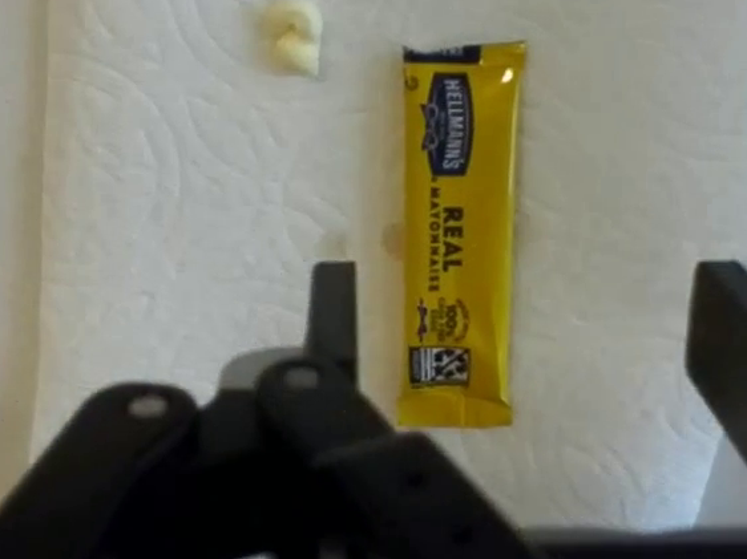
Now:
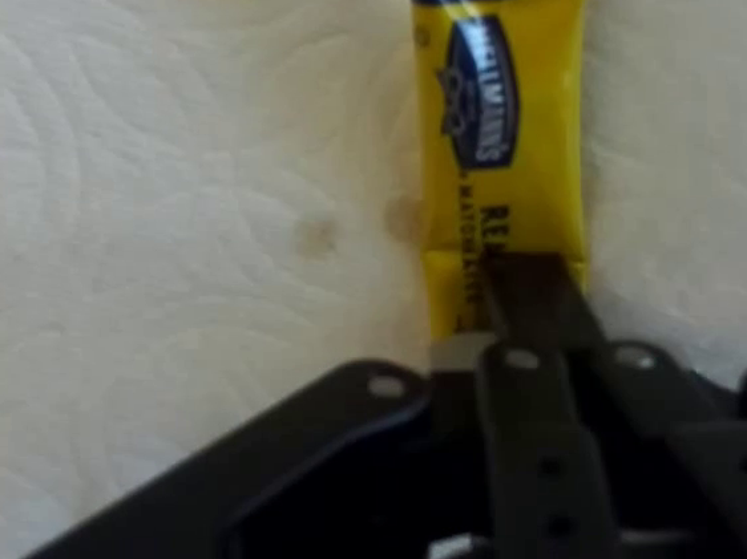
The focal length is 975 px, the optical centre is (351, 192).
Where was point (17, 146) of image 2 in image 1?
[140, 166]
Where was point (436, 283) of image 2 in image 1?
[411, 284]
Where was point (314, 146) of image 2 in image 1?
[339, 184]
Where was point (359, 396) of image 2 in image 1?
on the gripper
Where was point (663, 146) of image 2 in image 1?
[571, 203]
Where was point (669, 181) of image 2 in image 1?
[573, 227]
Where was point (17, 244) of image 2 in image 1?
[130, 234]
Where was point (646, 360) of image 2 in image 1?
on the gripper
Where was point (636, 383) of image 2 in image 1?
on the gripper
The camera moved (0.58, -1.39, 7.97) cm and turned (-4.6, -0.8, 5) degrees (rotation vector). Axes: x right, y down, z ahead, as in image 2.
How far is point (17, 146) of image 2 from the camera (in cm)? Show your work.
Match in image 1: (140, 166)
Lens distortion: small
With the camera's turn undone = (140, 166) rotated by (4.6, 0.8, -5) degrees = (148, 106)
Disparity in x = 148 - 17 = 131 px
Pixels from centre = 148 - 351 = -203 px
Depth = (focal length × move right - pixels from centre × move ahead) / disparity = (975 × 0.58 - (-203) × 7.97) / 131 = (565.5 - (-1617.91)) / 131 = 2183.41 / 131 = 16.7 cm
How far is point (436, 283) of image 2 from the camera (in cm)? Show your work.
Match in image 1: (411, 284)
Lens distortion: small
With the camera's turn undone = (411, 284) rotated by (4.6, 0.8, -5) degrees = (429, 199)
Disparity in y = 199 - 283 = -84 px
Pixels from centre = 199 - 192 = 7 px
Depth = (focal length × move down - pixels from centre × move ahead) / disparity = (975 × (-1.39) - 7 × 7.97) / (-84) = (-1355.25 - 55.79) / (-84) = -1411.04 / (-84) = 16.8 cm
